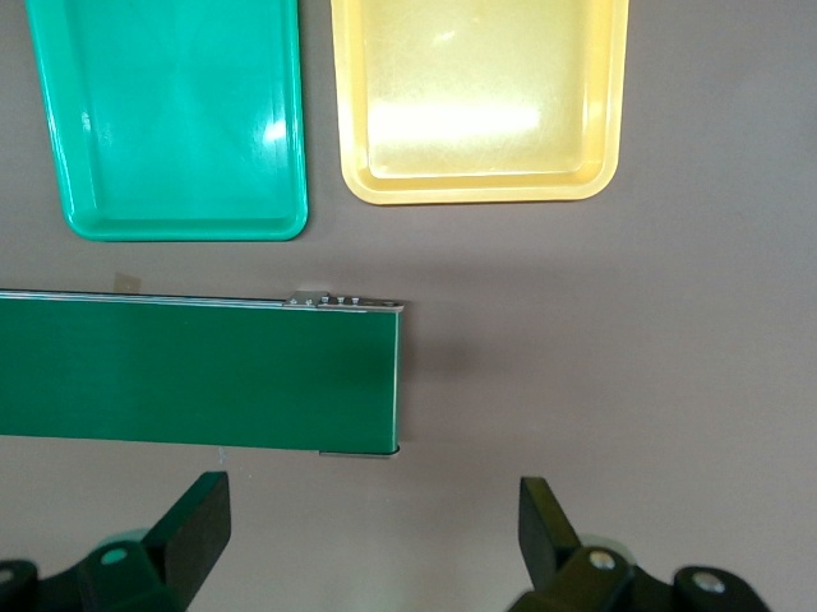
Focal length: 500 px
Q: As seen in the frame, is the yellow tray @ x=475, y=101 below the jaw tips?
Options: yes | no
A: no
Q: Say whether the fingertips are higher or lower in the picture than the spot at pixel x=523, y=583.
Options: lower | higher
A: higher
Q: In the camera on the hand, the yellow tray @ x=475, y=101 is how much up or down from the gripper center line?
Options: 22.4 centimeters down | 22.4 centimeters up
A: 22.4 centimeters up
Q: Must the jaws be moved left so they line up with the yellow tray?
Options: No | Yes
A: No
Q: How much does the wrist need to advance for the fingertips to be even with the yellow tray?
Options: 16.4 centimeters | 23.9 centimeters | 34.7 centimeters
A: 34.7 centimeters
